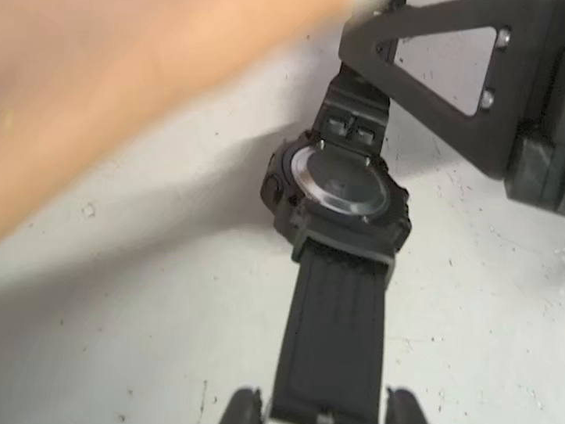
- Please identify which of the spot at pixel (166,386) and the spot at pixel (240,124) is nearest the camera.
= spot at pixel (166,386)
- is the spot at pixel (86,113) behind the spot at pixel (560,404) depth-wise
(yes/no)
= No.
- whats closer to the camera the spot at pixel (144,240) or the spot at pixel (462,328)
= spot at pixel (144,240)
